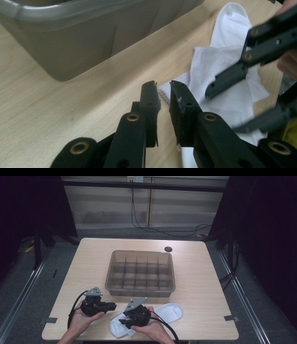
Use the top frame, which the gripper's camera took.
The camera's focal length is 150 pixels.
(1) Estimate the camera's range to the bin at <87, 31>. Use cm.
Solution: Looks like 10.4 cm.
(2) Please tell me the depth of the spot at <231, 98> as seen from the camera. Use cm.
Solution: Somewhere near 17.9 cm.
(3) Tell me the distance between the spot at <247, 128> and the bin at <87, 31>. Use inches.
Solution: I'd say 5.0 in.
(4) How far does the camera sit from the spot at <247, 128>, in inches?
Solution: I'd estimate 4.0 in.
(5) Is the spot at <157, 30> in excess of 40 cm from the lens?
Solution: No.
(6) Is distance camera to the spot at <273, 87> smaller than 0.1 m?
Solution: No.
